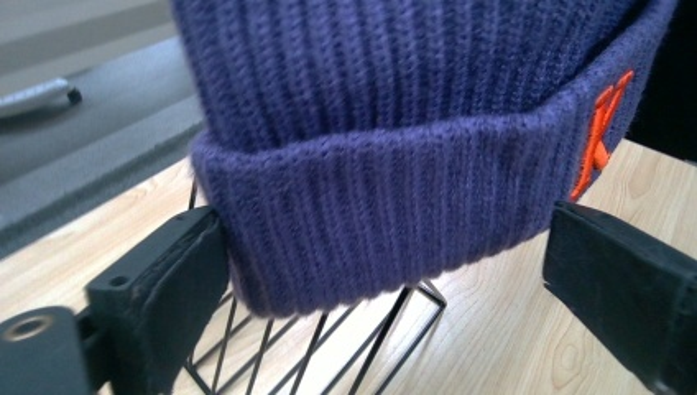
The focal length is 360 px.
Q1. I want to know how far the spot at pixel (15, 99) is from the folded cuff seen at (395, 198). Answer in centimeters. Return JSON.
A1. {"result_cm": 184.1}

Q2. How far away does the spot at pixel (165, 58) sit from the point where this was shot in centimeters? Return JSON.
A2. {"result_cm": 182.5}

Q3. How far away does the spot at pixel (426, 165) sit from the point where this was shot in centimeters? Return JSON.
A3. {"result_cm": 9.6}

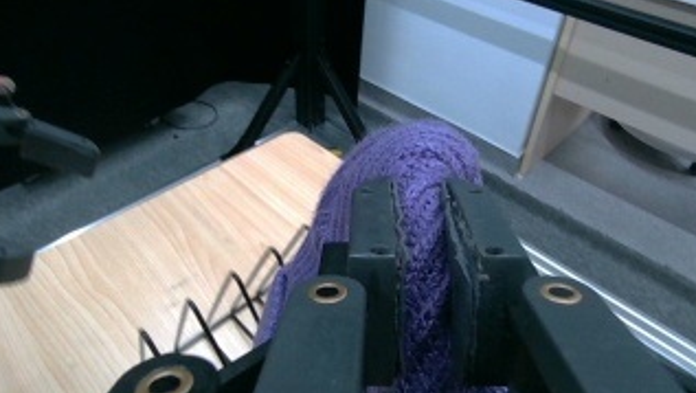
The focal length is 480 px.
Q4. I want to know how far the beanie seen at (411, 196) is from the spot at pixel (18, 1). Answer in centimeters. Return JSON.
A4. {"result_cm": 145.2}

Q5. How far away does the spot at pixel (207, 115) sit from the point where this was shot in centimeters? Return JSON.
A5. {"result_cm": 189.9}

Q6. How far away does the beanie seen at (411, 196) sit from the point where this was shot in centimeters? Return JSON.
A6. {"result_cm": 10.4}

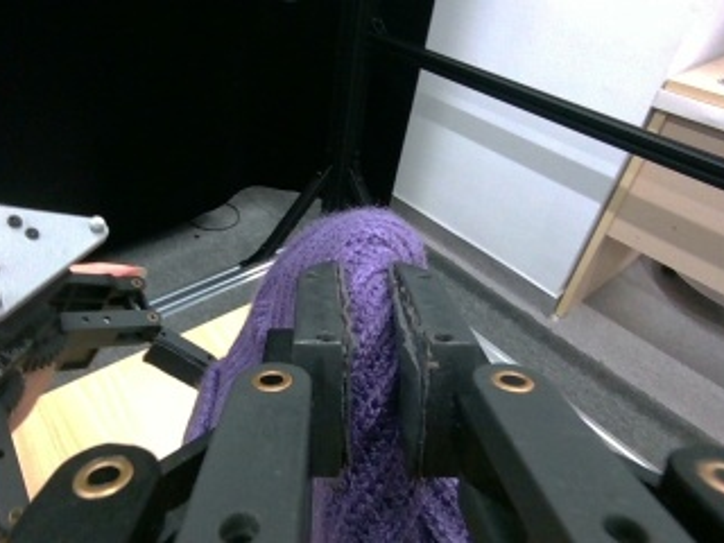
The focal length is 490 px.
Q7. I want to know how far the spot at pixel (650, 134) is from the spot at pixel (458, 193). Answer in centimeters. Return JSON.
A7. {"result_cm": 78.5}

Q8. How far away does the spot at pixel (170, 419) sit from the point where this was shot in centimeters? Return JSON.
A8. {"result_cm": 49.2}

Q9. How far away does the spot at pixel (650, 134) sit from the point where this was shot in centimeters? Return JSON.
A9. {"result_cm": 91.7}

